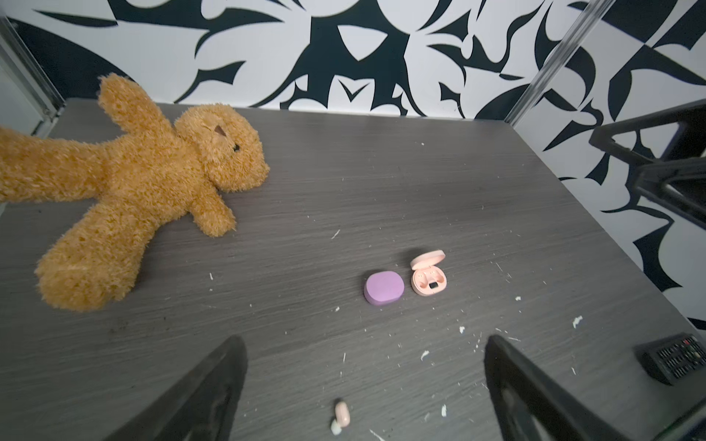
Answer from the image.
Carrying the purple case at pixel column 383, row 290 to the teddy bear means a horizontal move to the left in the frame.
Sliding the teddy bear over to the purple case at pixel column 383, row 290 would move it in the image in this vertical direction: down.
